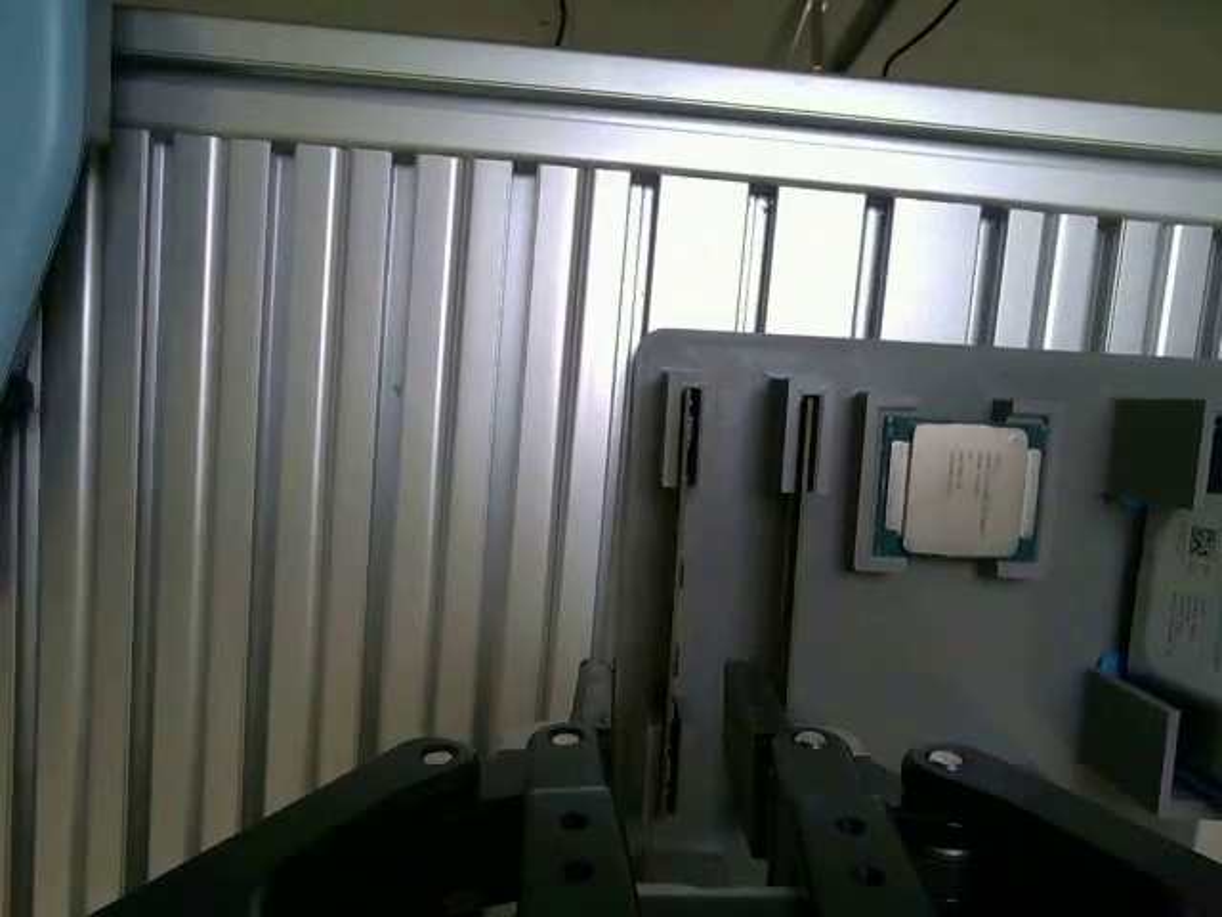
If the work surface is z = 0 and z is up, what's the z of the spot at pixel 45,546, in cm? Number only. 0.0
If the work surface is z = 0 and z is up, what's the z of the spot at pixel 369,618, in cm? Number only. 0.0
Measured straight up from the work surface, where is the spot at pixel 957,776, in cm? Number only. 16.1
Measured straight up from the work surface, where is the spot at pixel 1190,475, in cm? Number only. 4.3
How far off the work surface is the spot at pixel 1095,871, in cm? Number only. 17.7
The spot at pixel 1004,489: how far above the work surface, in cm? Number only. 2.1
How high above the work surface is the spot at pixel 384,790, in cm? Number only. 16.5
